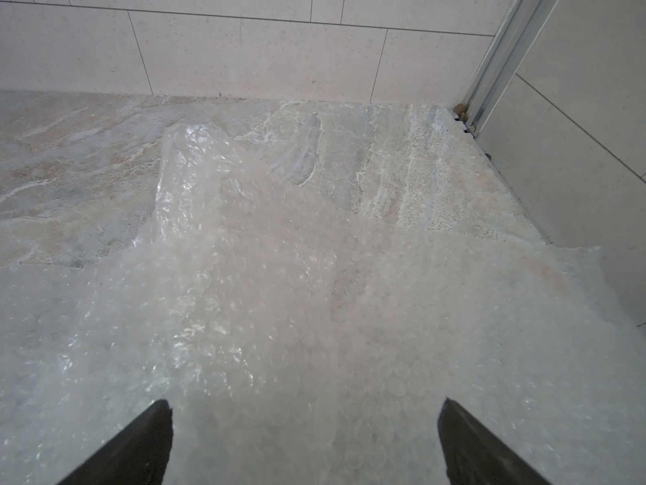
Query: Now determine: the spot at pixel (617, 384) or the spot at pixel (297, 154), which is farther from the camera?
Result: The spot at pixel (297, 154)
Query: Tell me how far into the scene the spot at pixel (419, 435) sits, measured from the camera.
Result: 147 mm
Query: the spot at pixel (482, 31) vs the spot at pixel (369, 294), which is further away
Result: The spot at pixel (482, 31)
